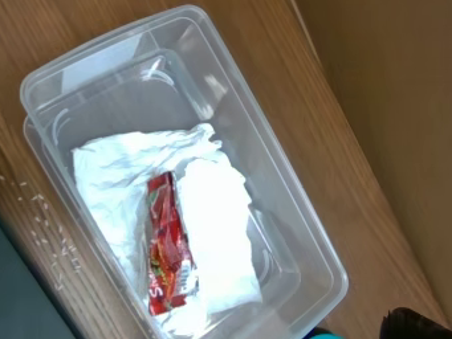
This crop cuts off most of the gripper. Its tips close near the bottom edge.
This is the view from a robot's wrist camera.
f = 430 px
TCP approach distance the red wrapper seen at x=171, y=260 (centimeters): 26.5
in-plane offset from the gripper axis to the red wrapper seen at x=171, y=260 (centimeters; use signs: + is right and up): -0.7, -18.5
